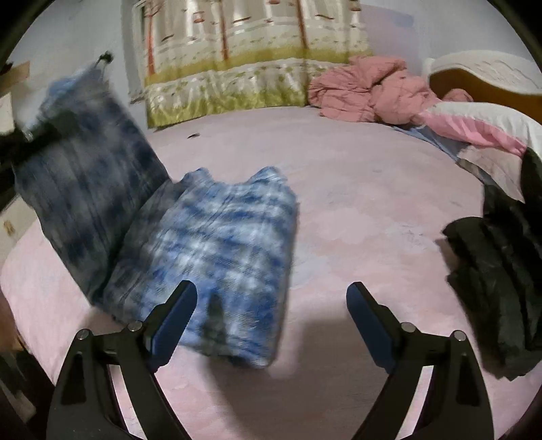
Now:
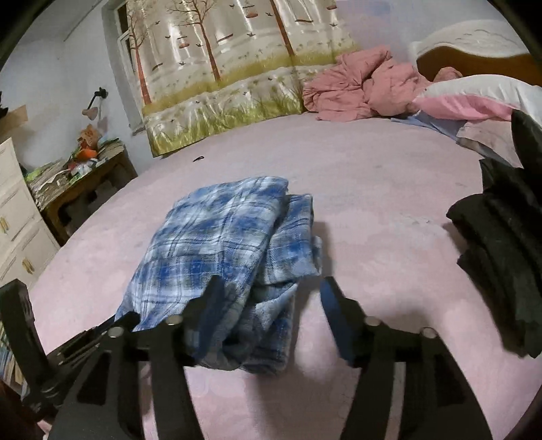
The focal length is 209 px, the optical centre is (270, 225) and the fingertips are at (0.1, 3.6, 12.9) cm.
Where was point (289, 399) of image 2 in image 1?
[272, 397]
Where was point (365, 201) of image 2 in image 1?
[360, 203]
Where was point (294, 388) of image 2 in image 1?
[277, 386]
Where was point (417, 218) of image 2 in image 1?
[411, 228]
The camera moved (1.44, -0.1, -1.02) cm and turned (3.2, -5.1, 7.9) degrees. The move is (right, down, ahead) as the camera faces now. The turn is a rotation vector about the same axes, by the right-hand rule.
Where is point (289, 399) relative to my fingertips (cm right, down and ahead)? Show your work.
In image 1: (272, 397)
Lens distortion: noticeable, but triangulation still works here
With the camera's turn undone = (272, 397) rotated by (-3.2, 5.1, -7.9) degrees = (317, 416)
Parallax in x = 317 - 289 = 28 px
Pixels from centre = 317 - 270 = 47 px
Depth = (focal length * move right - pixels from centre * move ahead) / parallax = (209 * 1.44 - 47 * (-1.02)) / 28 = (300.96 - (-47.94)) / 28 = 348.9 / 28 = 12.5 cm
Right of the camera ~ 1.5 cm
Down from the camera ~ 14.1 cm
From the fingertips = (right, down, depth) - fingertips = (1.5, 14.1, 12.5) - (0.1, 3.6, 12.9) = (1.4, 10.5, -0.4) cm
Between the fingers? no
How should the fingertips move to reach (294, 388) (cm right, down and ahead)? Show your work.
In image 1: (277, 386)
Lens distortion: noticeable, but triangulation still works here
With the camera's turn undone = (277, 386) rotated by (-3.2, 5.1, -7.9) degrees = (321, 404)
Parallax in x = 321 - 294 = 27 px
Pixels from centre = 321 - 270 = 51 px
Depth = (focal length * move right - pixels from centre * move ahead) / parallax = (209 * 1.44 - 51 * (-1.02)) / 27 = (300.96 - (-52.02)) / 27 = 352.98 / 27 = 13.1 cm
Right of the camera ~ 2.0 cm
Down from the camera ~ 13.2 cm
From the fingertips = (right, down, depth) - fingertips = (2.0, 13.2, 13.1) - (0.1, 3.6, 12.9) = (1.9, 9.6, 0.2) cm
Between the fingers? no
